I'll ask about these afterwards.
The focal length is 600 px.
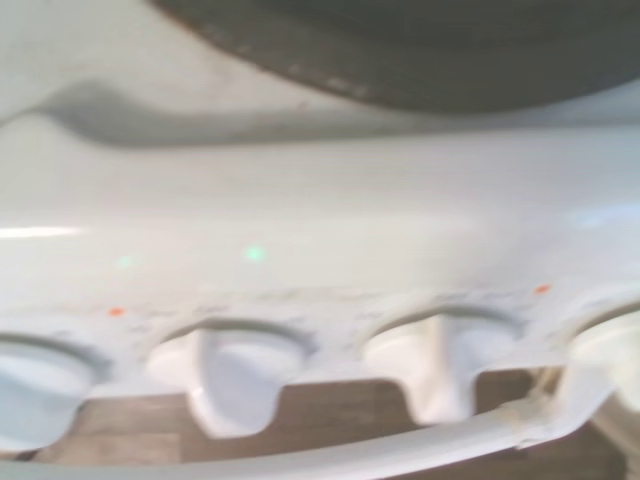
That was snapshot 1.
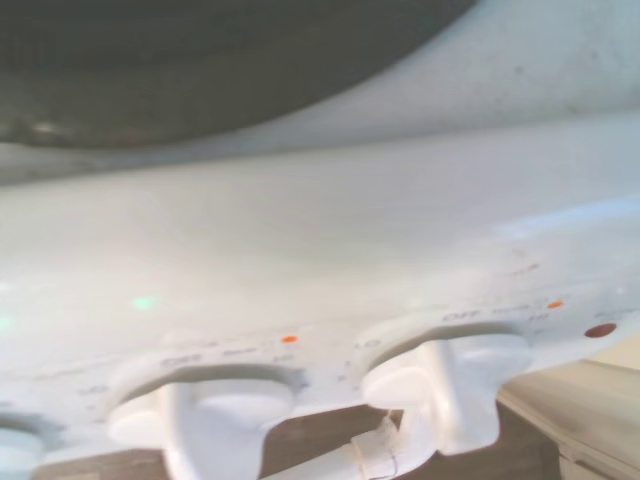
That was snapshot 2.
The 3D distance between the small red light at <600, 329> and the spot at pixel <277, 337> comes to 10 cm.
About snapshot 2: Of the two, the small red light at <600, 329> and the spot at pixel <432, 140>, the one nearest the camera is the spot at pixel <432, 140>.
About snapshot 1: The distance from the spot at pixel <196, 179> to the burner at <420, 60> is 6 cm.
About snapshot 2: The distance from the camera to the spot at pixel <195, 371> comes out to 15 cm.
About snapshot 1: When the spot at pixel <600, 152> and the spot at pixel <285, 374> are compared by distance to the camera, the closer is the spot at pixel <600, 152>.
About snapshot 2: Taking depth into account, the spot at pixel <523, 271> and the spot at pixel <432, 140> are 4 cm apart.
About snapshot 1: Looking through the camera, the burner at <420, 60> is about 15 cm away.
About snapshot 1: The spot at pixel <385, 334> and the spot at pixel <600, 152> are 8 cm apart.
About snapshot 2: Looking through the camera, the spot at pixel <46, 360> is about 13 cm away.
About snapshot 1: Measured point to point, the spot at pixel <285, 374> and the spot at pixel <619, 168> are 12 cm apart.
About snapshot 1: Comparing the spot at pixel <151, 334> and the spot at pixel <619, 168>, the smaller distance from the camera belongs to the spot at pixel <619, 168>.
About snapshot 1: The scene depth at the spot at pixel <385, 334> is 19 cm.
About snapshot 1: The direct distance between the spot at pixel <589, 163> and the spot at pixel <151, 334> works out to 13 cm.
